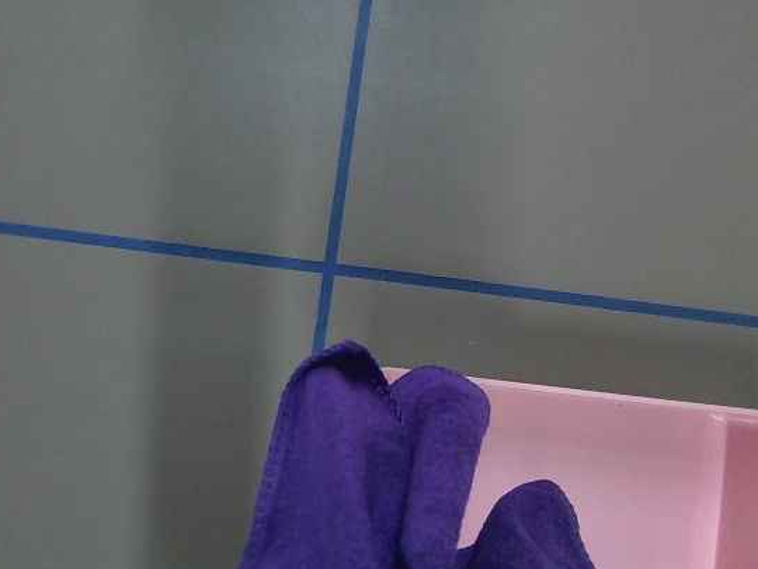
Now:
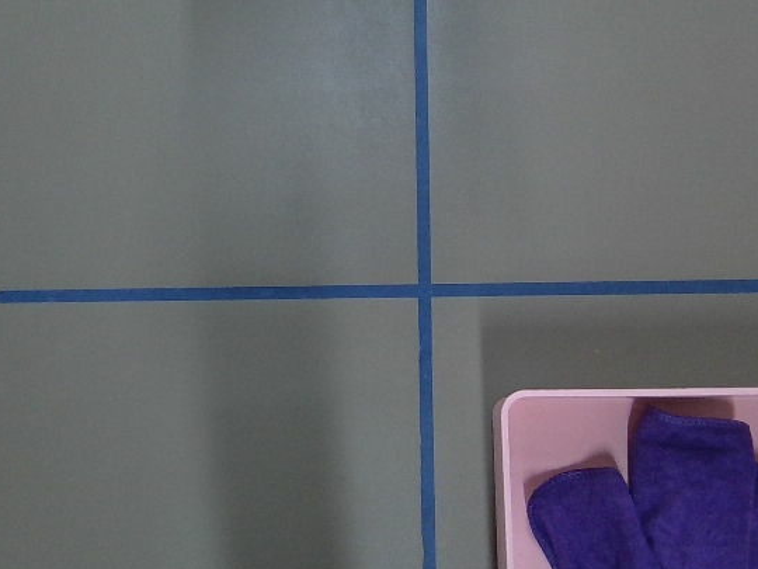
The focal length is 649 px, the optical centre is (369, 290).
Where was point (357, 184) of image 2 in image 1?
[283, 163]
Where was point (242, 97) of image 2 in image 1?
[189, 66]
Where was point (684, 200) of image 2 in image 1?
[570, 221]
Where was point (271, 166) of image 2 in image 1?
[207, 134]
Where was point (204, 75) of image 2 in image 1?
[157, 39]
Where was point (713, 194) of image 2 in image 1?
[597, 220]
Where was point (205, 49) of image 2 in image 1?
[161, 15]
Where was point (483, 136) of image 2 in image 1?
[403, 137]
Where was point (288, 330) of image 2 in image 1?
[202, 286]
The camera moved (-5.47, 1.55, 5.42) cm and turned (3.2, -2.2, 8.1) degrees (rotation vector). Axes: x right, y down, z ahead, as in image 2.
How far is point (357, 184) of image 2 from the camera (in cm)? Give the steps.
Match in image 1: (283, 163)
Lens distortion: small
Corrected for the turn = (283, 163) rotated by (-3.2, 2.2, -8.1) degrees = (295, 212)
Parallax in x = 295 - 357 = -62 px
Pixels from centre = 295 - 369 = -74 px
Depth = (focal length × move right - pixels from centre × move ahead) / parallax = (649 × (-5.47) - (-74) × 5.42) / (-62) = (-3550.03 - (-401.08)) / (-62) = -3148.95 / (-62) = 50.8 cm
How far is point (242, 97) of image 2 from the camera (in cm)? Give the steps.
Match in image 1: (189, 66)
Lens distortion: small
Corrected for the turn = (189, 66) rotated by (-3.2, 2.2, -8.1) degrees = (192, 133)
Parallax in x = 192 - 242 = -50 px
Pixels from centre = 192 - 369 = -177 px
Depth = (focal length × move right - pixels from centre × move ahead) / parallax = (649 × (-5.47) - (-177) × 5.42) / (-50) = (-3550.03 - (-959.34)) / (-50) = -2590.69 / (-50) = 51.8 cm
